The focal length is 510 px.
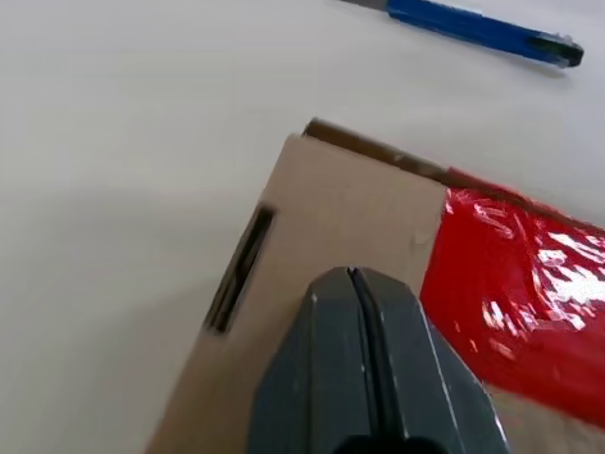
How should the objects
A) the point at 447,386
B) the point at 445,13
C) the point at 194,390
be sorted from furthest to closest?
the point at 445,13
the point at 194,390
the point at 447,386

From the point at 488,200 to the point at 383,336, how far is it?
67mm

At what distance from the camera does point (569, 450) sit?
0.291ft

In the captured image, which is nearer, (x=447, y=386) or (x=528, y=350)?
(x=447, y=386)

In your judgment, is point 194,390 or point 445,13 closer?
point 194,390

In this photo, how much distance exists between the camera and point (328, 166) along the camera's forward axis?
0.120m

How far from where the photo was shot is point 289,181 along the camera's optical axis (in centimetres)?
11.7

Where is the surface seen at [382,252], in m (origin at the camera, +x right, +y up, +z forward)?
(0.017, -0.005, 0.109)

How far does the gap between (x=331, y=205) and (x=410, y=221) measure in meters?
0.018

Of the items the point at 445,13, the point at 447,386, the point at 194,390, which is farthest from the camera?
the point at 445,13

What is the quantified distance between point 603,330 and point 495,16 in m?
0.232

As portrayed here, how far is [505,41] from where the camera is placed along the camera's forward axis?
263 mm

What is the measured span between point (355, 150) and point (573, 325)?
0.072 m

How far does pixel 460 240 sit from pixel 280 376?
0.213 ft

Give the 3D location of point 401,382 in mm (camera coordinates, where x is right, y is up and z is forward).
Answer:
(12, -19, 61)

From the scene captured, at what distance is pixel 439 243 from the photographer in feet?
0.369

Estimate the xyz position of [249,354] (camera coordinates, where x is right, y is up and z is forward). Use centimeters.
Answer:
(-1.0, -2.3, 9.1)

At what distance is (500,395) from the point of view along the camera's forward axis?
0.092 meters

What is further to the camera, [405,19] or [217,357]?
[405,19]

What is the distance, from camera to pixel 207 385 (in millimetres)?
87

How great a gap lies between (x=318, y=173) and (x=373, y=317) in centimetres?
5.3

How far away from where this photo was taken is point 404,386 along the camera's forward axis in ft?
0.197

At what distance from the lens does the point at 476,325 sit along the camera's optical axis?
10.1 centimetres
